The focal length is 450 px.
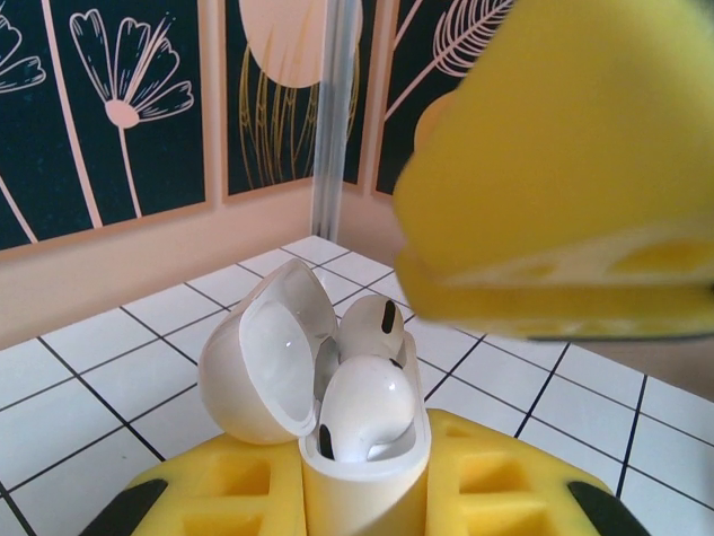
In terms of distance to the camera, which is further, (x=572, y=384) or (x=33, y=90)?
(x=572, y=384)

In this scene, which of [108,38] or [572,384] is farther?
[572,384]

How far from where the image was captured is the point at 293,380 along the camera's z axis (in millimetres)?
72

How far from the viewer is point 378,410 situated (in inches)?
2.66

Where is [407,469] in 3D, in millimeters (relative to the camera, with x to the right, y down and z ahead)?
(7, 29, 63)

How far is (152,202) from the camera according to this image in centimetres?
60.6

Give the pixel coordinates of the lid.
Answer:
(263, 357)

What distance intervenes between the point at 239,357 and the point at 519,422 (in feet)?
1.618

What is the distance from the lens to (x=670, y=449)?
18.77 inches

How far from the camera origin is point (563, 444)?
46.6cm

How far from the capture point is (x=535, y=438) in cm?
47.0

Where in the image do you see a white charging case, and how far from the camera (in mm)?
(358, 500), 63 mm

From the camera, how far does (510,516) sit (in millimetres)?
57

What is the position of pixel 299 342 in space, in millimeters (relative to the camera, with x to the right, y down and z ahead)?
(-10, 13, 79)

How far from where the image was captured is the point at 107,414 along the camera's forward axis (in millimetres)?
433

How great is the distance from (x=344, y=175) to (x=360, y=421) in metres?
0.832

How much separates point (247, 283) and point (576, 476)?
66.1 centimetres

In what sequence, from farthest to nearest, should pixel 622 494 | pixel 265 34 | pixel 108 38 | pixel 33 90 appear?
pixel 265 34
pixel 108 38
pixel 33 90
pixel 622 494

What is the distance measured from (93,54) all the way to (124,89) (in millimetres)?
48

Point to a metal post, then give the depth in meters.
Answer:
(338, 122), 0.825 meters
